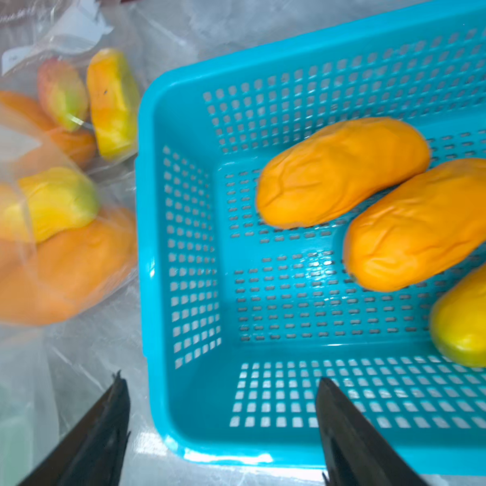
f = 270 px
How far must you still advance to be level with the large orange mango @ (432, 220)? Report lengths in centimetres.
Around 12.5 cm to go.
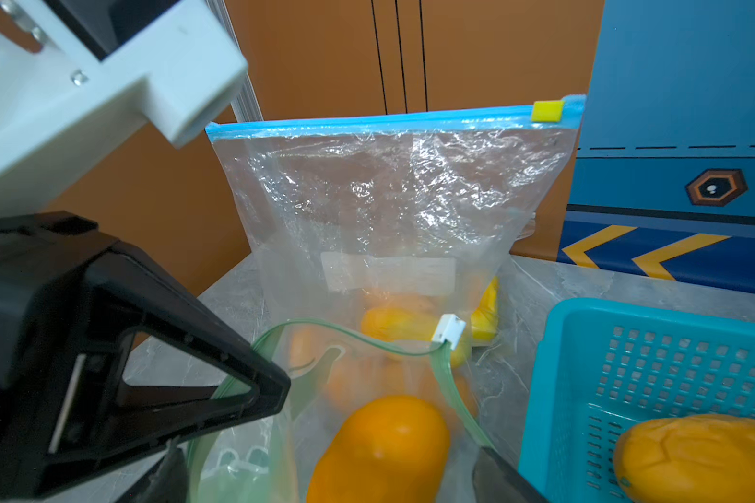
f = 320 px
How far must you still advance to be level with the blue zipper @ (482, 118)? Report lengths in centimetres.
Around 14.4 cm to go.
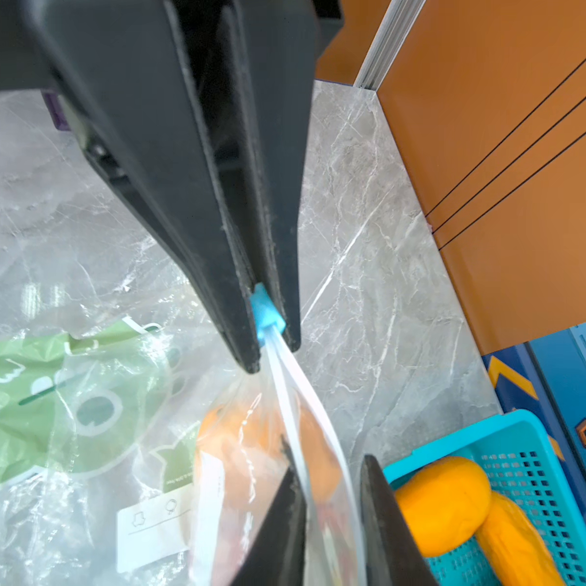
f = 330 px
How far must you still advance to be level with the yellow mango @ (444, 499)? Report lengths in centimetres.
Around 17.3 cm to go.
